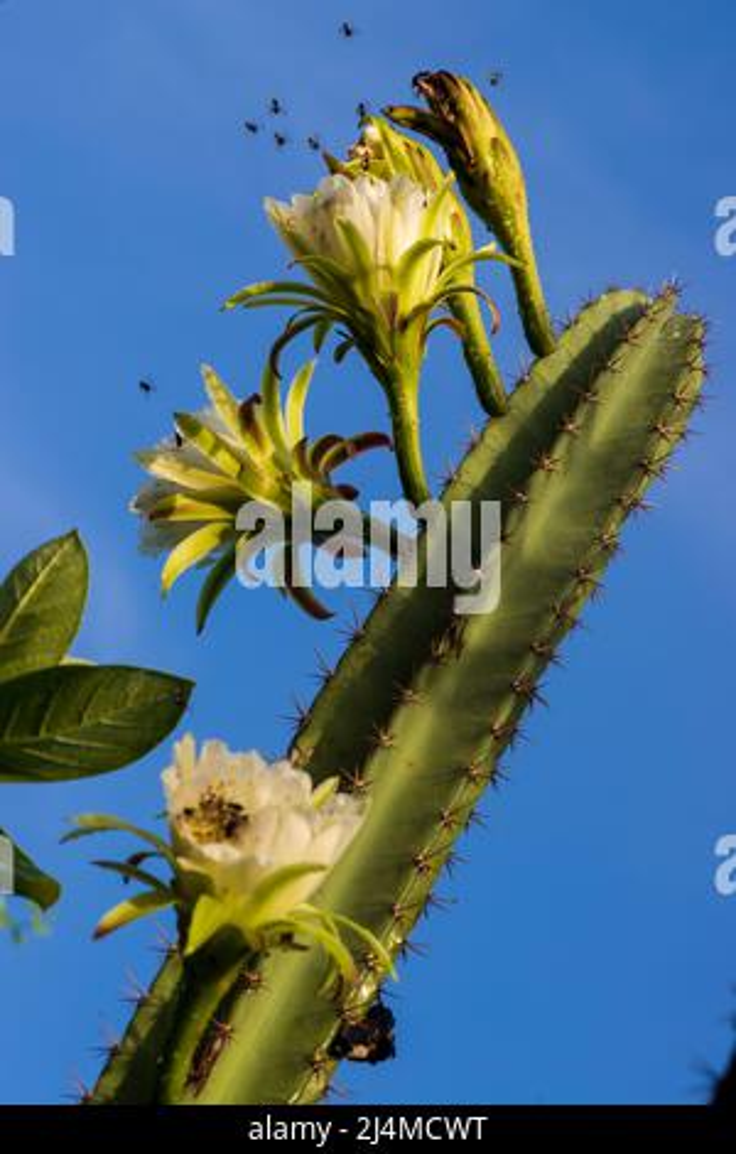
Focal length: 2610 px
How wide must the gripper open to fit around the white cactus flower near (374, 283)? A rough figure will do. 12 cm
Let me know the length of the flower bud near (484, 180). A rough figure will do. 14 cm
How far into the scene is the white cactus flower near (374, 283), counting from the camera? A rough figure will do. 112 cm
Compute the depth of the flower bud near (484, 180) in camera coordinates. A rough figure will do. 121 cm
